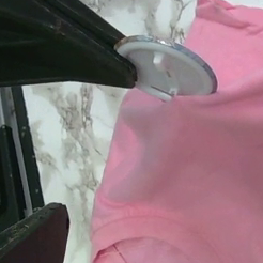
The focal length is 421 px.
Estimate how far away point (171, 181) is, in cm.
31.1
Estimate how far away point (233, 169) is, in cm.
29.0
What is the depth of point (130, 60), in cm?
16.6
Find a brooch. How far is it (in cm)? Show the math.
Location: (161, 68)
Endpoints: (130, 62), (216, 82)
Span in the image = √((216 - 130)² + (82 - 62)²) = 88 px
Real span ≈ 3.5 cm
Depth = focal length × real span / span in the image = 421 × 3.5 / 88 = 16.7 cm
